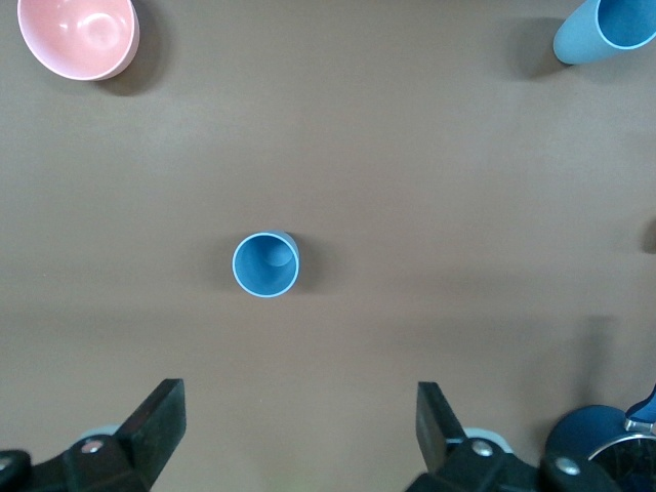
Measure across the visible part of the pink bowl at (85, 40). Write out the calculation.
Physical size ≈ 13.3 cm
Edges: (25, 39), (138, 39)
Size in pixels = 138 − 25 = 113 px
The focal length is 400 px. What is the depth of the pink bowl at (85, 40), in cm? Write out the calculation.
Depth = focal length × physical size ÷ size in pixels = 400 × 13.3 ÷ 113 = 47.1 cm
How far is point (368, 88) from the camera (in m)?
0.534
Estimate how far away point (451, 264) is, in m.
0.578
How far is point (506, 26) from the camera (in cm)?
52.1
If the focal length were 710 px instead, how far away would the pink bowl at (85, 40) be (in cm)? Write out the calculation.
Depth = focal length × physical size ÷ size in pixels = 710 × 13.3 ÷ 113 = 83.6 cm
